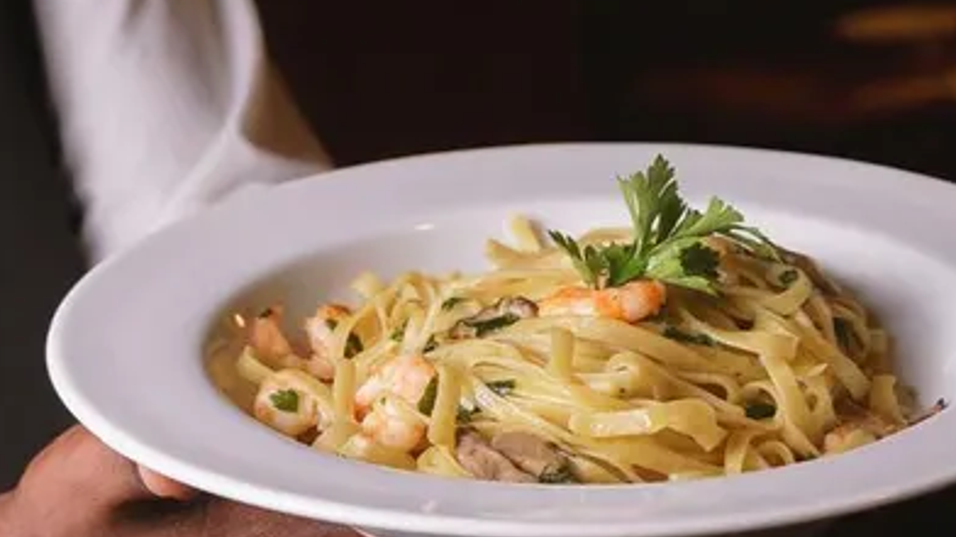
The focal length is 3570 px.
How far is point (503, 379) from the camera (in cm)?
97.4
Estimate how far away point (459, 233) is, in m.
1.073
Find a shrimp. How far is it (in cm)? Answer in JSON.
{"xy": [610, 301], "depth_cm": 97.6}
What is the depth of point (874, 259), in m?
1.031
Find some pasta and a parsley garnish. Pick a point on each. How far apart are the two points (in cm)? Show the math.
Pasta: pixel (586, 357), depth: about 97.2 cm
Parsley garnish: pixel (662, 237), depth: about 98.7 cm
Offset in the image plane: about 3.9 cm
Depth offset = 98.7 - 97.2 = 1.5 cm
Straight-line distance = sqrt(offset in the image plane^2 + depth offset^2) = sqrt(3.9^2 + 1.5^2) = 4.2 cm
